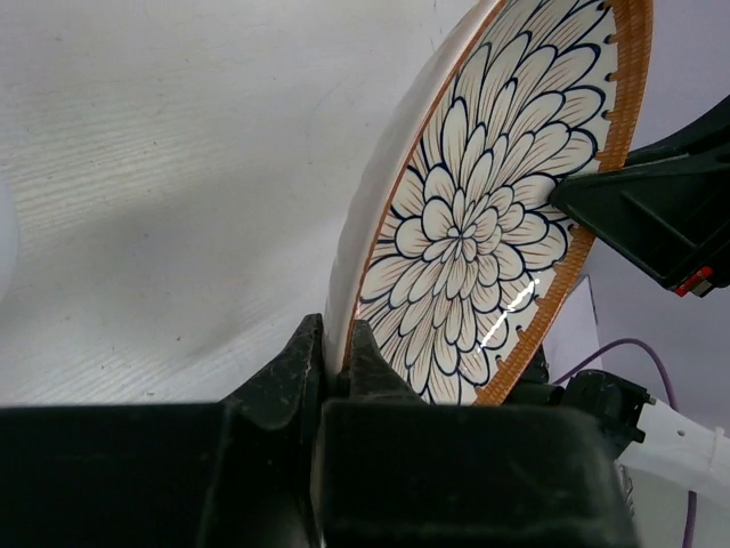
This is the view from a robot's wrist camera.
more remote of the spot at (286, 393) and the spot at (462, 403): spot at (462, 403)
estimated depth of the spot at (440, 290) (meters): 0.202
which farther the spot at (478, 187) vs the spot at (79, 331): spot at (79, 331)
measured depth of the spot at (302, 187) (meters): 0.359
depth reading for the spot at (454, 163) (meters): 0.168
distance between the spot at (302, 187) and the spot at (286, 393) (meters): 0.292
